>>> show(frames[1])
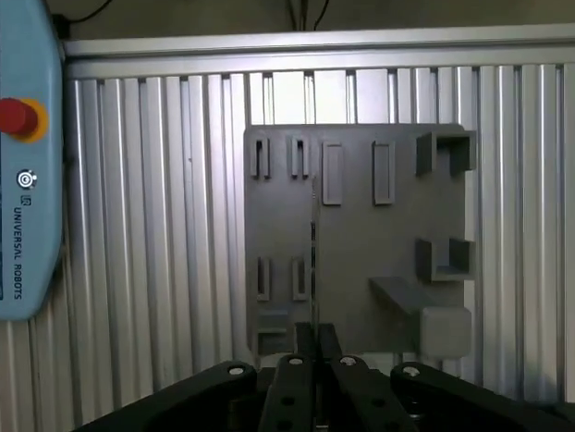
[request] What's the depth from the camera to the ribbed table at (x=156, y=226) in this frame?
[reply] 348 mm
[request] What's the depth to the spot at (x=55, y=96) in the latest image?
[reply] 310 mm
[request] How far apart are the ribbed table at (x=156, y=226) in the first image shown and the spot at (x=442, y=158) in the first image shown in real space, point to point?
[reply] 279 mm
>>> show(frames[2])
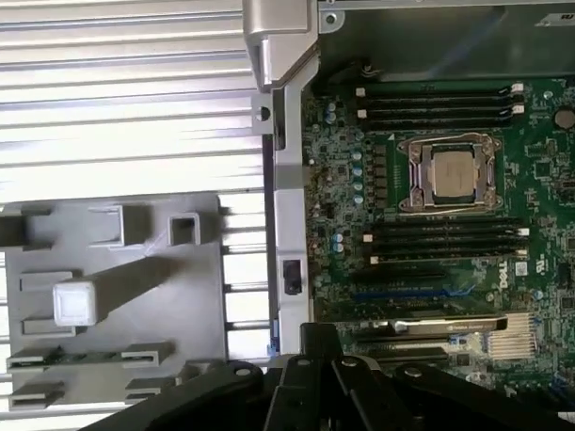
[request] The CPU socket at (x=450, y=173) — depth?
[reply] 351 mm
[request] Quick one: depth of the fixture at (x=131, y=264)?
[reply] 315 mm
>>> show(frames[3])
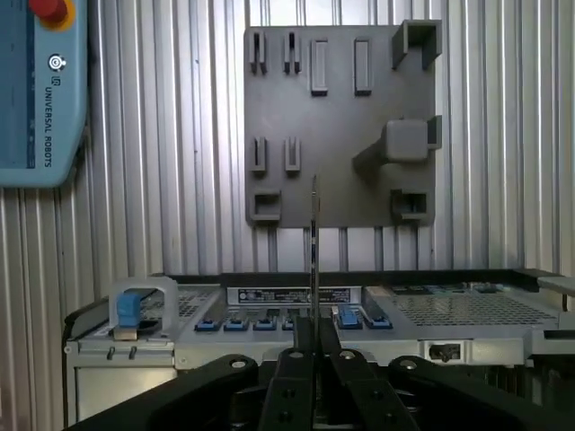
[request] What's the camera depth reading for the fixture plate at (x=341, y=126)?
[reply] 381 mm
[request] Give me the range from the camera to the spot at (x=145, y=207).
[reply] 392 mm
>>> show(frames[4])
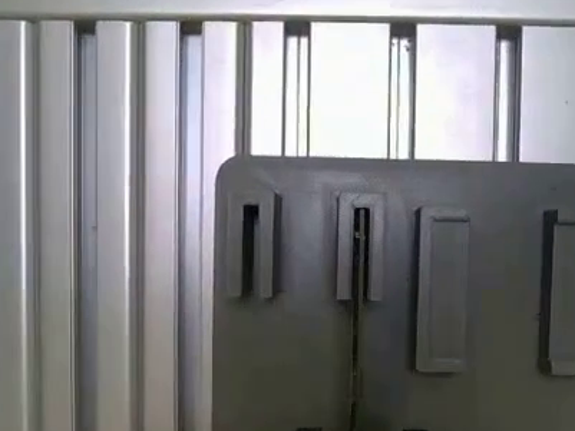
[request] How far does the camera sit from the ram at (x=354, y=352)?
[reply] 200 mm
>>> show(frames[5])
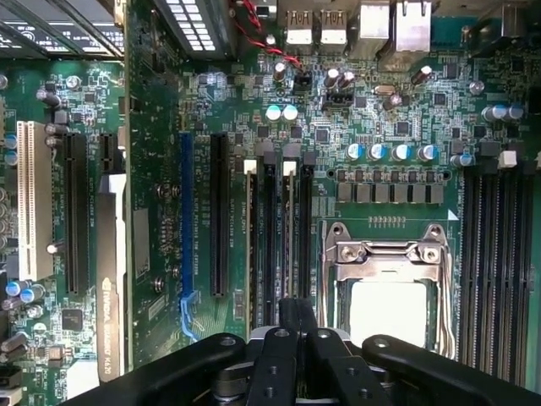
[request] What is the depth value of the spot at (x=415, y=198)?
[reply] 185 mm
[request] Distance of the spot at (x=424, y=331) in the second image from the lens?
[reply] 292 mm
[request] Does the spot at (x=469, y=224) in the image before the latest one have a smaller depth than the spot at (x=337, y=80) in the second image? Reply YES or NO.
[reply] YES
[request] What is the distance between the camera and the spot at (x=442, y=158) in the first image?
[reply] 341 mm
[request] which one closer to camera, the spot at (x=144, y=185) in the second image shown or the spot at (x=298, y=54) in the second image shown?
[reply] The spot at (x=298, y=54) in the second image shown
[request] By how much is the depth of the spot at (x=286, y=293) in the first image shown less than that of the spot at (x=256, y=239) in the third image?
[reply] 52 mm
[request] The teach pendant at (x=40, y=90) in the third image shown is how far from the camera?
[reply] 351 mm
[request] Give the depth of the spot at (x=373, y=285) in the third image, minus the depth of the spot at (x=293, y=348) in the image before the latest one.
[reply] 174 mm
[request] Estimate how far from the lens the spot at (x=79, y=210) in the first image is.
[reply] 348 mm
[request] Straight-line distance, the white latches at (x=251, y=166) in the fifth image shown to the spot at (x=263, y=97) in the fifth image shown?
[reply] 44 mm
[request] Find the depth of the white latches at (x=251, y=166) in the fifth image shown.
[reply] 171 mm
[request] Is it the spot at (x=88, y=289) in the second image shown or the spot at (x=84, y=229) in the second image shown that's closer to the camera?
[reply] The spot at (x=88, y=289) in the second image shown
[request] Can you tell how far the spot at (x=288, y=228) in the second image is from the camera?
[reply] 208 mm
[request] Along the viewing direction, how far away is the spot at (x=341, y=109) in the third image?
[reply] 380 mm
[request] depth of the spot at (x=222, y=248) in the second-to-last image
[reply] 208 mm
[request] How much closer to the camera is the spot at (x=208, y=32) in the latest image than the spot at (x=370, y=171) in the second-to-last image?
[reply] 51 mm
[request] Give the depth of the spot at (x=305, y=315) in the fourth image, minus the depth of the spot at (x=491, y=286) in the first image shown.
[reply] -149 mm
